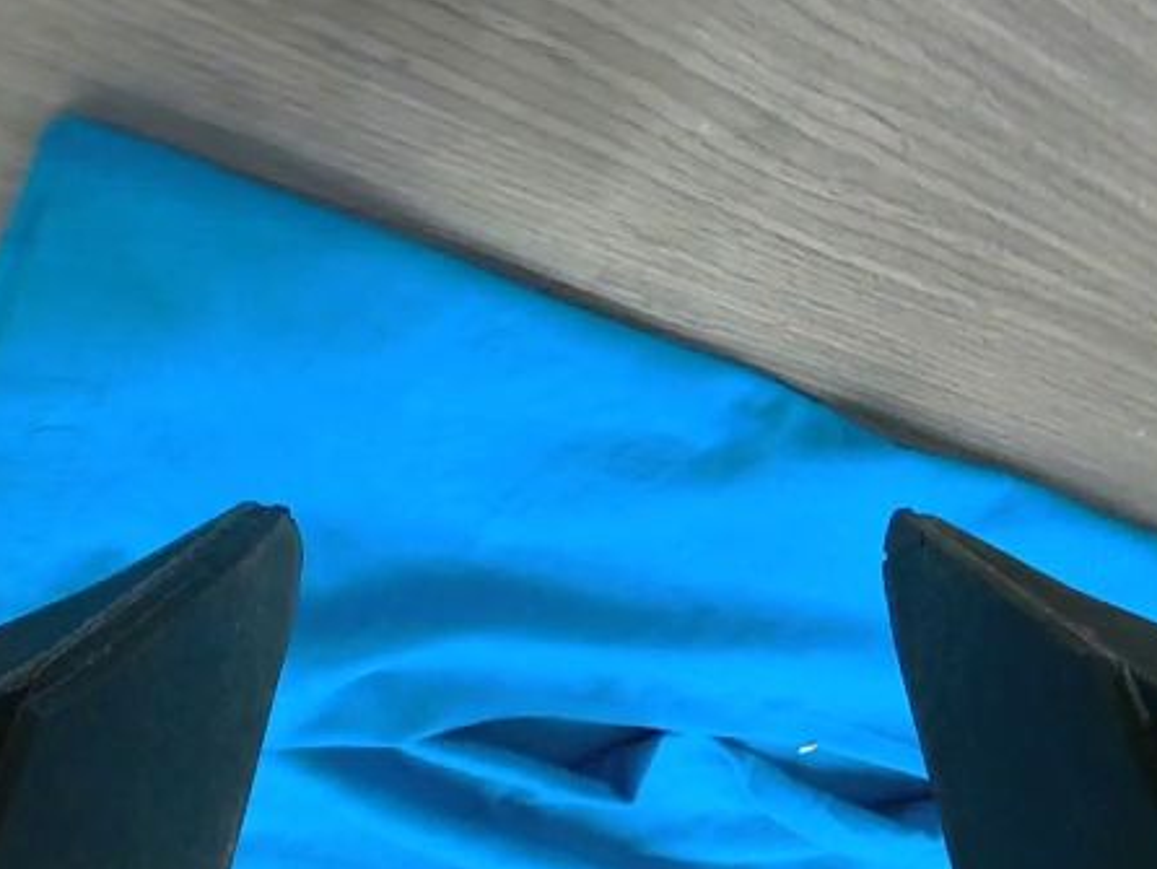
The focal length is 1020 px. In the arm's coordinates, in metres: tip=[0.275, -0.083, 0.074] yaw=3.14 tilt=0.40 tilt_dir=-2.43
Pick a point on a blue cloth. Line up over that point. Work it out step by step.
Blue cloth: pixel (595, 704)
Spot straight below the gripper: (499, 328)
Gap right in the picture ≈ 0.018 m
Gap up in the picture ≈ -0.117 m
Picture right, in the arm's axes = (cos(yaw), sin(yaw)) = (cos(3.14), sin(3.14)) = (-1.000, 0.002)
Picture up, in the arm's axes = (-sin(yaw), cos(yaw)) = (-0.002, -1.000)
Move = gap right × picture right + gap up × picture up = 0.018 × (-1.000, 0.002) + (-0.117) × (-0.002, -1.000) = (-0.018, 0.117) m
Goal = tip + move = (0.275, -0.083) + (-0.018, 0.117) = (0.257, 0.034) m
Distance to move = √((-0.018)² + 0.117²) = 0.118 m
Lined up before the move (within 0.02 m)? 0.118 ≥ 0.02, so no
